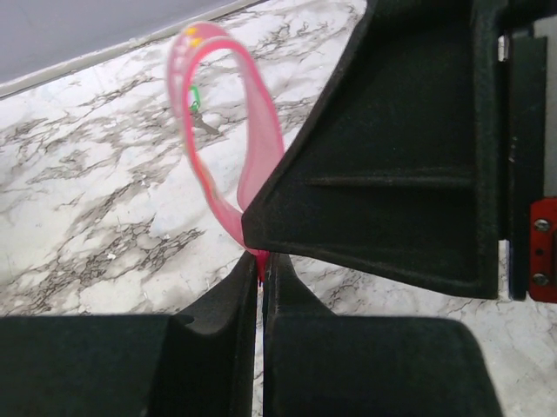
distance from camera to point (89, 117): 42.7cm
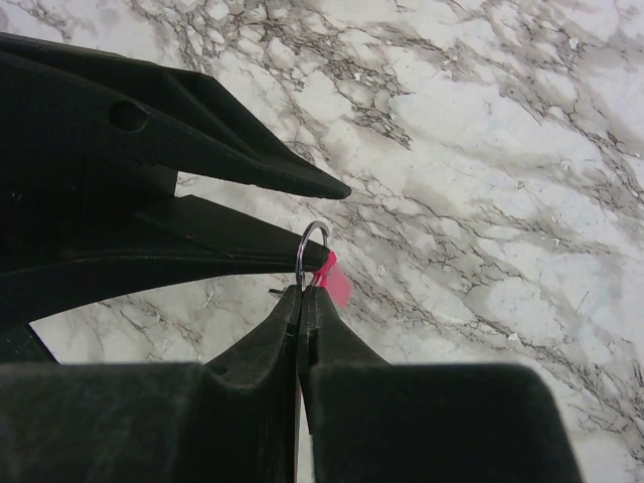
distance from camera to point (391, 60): 38.8cm
